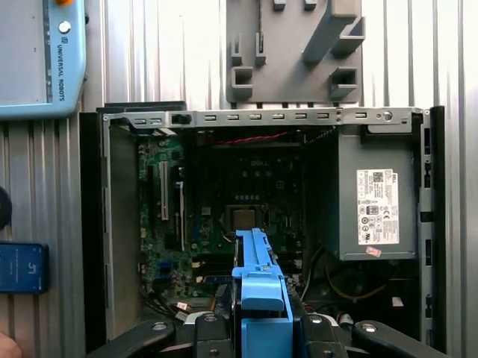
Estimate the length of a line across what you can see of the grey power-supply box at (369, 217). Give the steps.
Physical size ≈ 12.1 cm
Edge pixels: (368, 259), (372, 141)
Size in the image = √((372 − 368)² + (259 − 141)²) = 118 px
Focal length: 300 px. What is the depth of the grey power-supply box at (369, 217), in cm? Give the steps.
Distance from the camera = focal length × physical size ÷ size in the image = 300 × 12.1 ÷ 118 = 30.8 cm
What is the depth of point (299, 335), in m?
0.108
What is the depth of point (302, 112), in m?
0.286
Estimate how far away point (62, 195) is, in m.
0.456
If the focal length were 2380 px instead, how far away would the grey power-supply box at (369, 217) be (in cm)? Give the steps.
Distance from the camera = focal length × physical size ÷ size in the image = 2380 × 12.1 ÷ 118 = 244.1 cm
